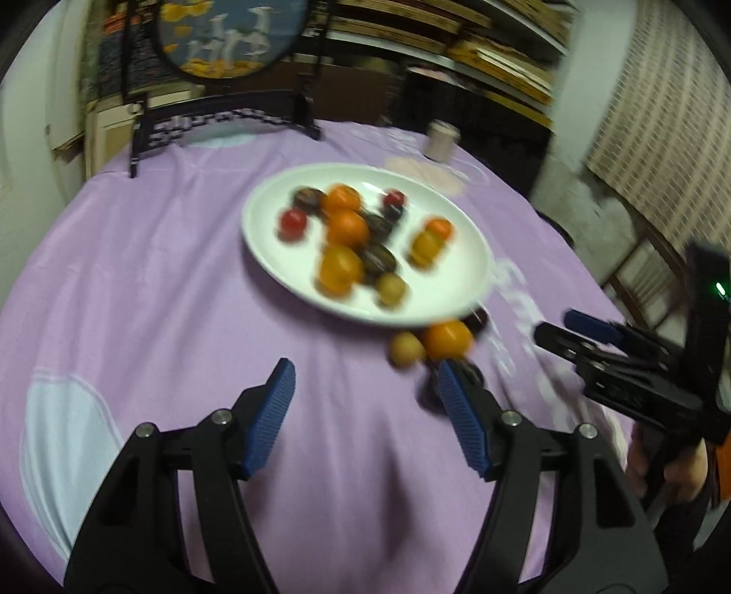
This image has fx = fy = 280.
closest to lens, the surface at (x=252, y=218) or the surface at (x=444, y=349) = surface at (x=444, y=349)
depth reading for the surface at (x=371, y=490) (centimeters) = 13.6
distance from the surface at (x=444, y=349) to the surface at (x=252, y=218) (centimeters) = 19.8
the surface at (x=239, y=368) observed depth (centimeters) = 17.1
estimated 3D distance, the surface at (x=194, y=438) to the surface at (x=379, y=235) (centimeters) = 24.4
